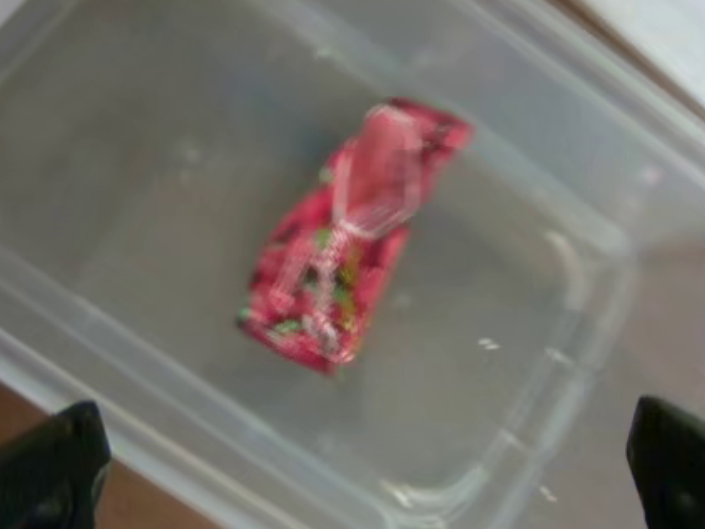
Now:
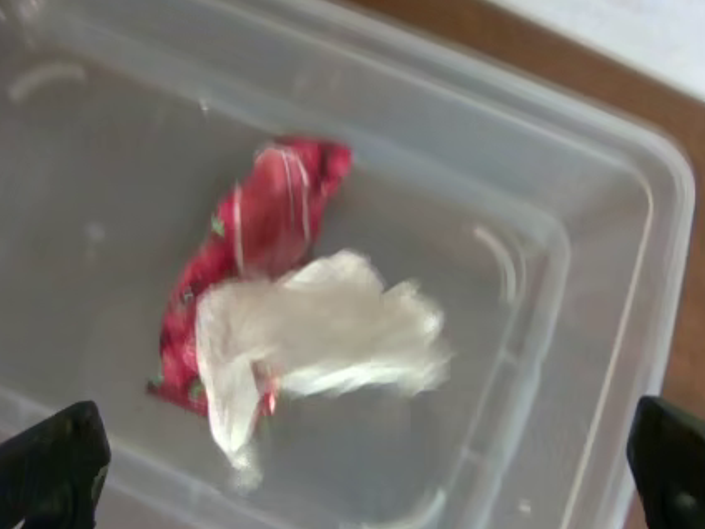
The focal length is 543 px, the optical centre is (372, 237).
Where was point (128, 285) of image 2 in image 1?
[214, 213]
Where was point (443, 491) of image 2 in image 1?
[482, 468]
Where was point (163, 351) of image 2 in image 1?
[253, 289]
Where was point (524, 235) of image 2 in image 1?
[594, 248]
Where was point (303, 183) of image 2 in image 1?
[414, 150]
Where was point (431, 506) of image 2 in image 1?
[465, 479]
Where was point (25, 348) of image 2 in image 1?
[99, 255]
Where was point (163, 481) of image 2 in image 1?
[221, 413]
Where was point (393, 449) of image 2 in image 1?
[443, 422]
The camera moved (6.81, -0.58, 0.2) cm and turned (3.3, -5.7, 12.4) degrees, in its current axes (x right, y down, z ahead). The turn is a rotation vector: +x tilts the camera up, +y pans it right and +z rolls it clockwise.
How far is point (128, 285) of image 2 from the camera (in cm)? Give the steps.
In image 1: (214, 213)
Lens distortion: small
With the camera's turn undone = (214, 213) rotated by (-3.3, 5.7, -12.4) degrees = (273, 272)
Parallax in x = 273 - 128 = 145 px
Pixels from centre = 273 - 372 = -99 px
Depth = (focal length * move right - pixels from centre * move ahead) / parallax = (543 * 6.81 - (-99) * 0.2) / 145 = (3697.83 - (-19.8)) / 145 = 3717.63 / 145 = 25.6 cm
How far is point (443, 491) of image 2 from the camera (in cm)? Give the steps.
In image 1: (482, 468)
Lens distortion: small
With the camera's turn undone = (482, 468) rotated by (-3.3, 5.7, -12.4) degrees = (597, 476)
Parallax in x = 597 - 443 = 154 px
Pixels from centre = 597 - 372 = 225 px
Depth = (focal length * move right - pixels from centre * move ahead) / parallax = (543 * 6.81 - 225 * 0.2) / 154 = (3697.83 - 45) / 154 = 3652.83 / 154 = 23.7 cm
